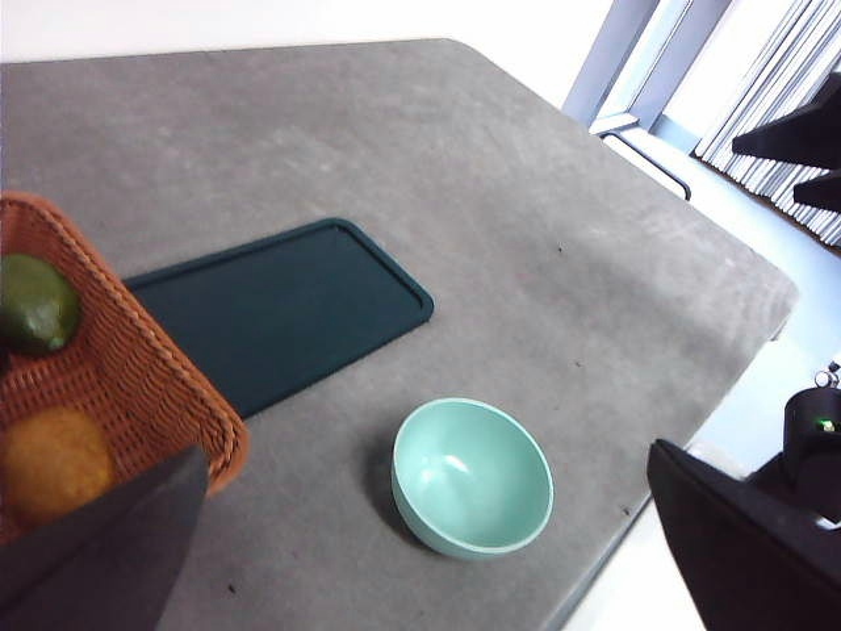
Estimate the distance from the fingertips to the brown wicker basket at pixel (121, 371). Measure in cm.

35.7 cm

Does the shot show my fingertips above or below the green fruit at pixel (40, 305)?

below

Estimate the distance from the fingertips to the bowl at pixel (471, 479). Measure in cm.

36.0 cm

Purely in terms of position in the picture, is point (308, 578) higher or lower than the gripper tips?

lower

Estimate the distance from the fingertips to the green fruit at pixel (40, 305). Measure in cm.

37.1 cm

